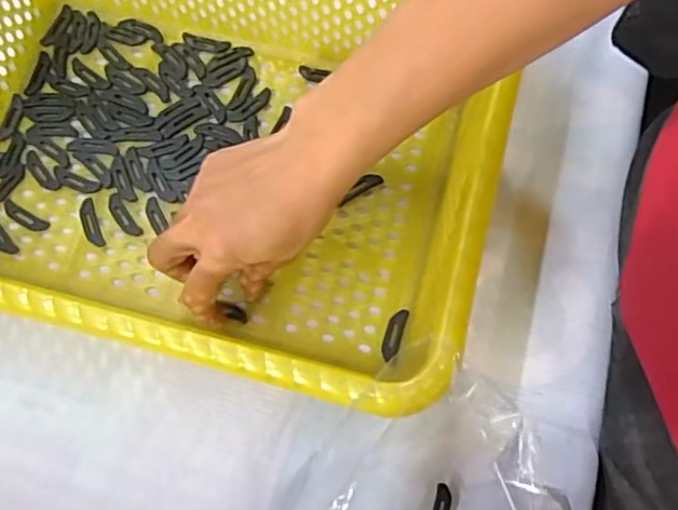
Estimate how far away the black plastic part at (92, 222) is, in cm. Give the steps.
Opposite edges: (85, 198), (100, 247)
Physical size: about 3.4 cm
Apparent size = sqrt((100 - 85)^2 + (247 - 198)^2) = 51 px
Focal length: about 670 px
Depth = focal length * physical size / apparent size = 670 * 3.4 / 51 = 44.7 cm
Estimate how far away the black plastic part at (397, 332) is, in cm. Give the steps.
Opposite edges: (401, 309), (385, 362)
Physical size: about 3.4 cm
Apparent size = sqrt((401 - 385)^2 + (362 - 309)^2) = 55 px
Depth = focal length * physical size / apparent size = 670 * 3.4 / 55 = 41.4 cm
